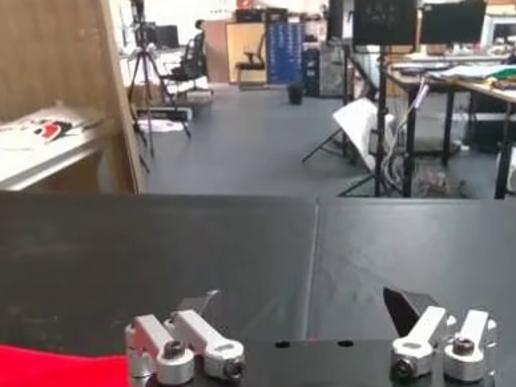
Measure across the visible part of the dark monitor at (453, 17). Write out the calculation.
True span ≈ 31.6 cm
Endpoints: (453, 3), (453, 43)
Span in pixels = 43 − 3 = 40 px
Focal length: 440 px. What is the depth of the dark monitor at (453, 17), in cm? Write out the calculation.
Depth = focal length × true span ÷ span in pixels = 440 × 31.6 ÷ 40 = 347.6 cm
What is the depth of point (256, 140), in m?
4.31
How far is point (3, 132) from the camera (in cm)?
105.4
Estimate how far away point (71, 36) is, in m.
1.42
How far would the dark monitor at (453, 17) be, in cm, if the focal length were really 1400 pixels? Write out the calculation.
Depth = focal length × true span ÷ span in pixels = 1400 × 31.6 ÷ 40 = 1106.0 cm
